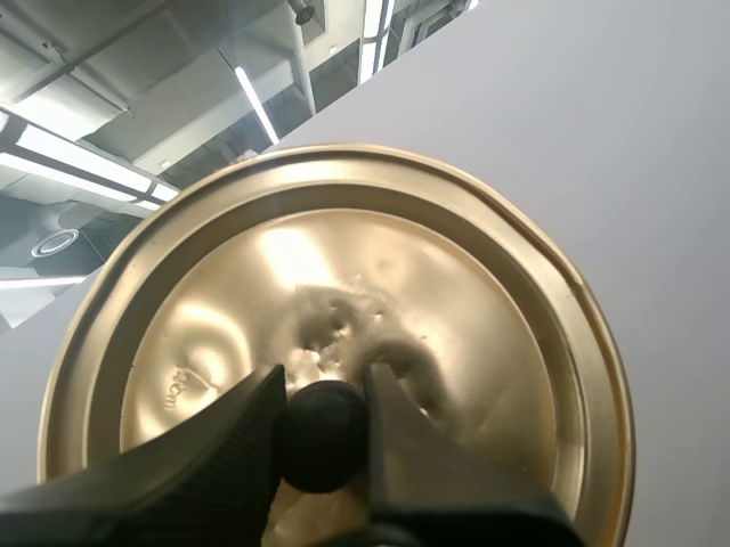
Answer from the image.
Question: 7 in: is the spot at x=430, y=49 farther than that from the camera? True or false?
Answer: True

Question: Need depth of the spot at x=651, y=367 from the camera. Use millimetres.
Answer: It's 329 mm away.

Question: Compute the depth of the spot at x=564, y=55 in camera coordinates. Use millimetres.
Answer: 392 mm from the camera.

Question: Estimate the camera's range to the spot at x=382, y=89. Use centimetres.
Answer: That's 38.7 cm.

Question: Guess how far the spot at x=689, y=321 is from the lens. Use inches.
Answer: Around 13.2 in.

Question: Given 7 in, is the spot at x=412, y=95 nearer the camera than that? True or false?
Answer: False

